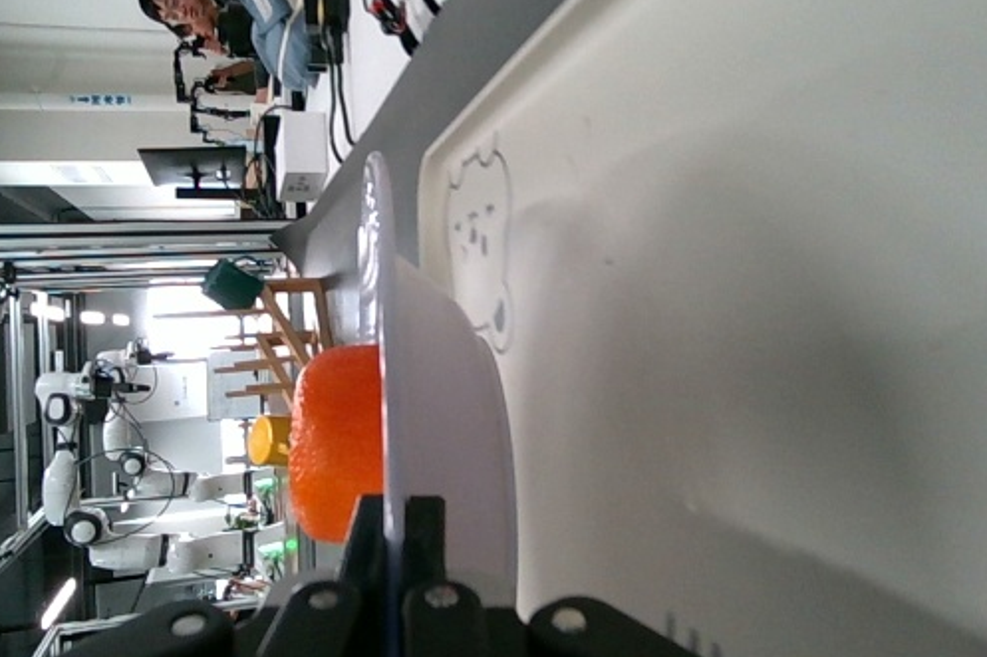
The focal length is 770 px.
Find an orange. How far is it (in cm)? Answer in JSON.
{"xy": [336, 417], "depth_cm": 21.0}
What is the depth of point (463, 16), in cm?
38.9
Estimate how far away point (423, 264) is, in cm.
44.6
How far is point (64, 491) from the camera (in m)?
2.539
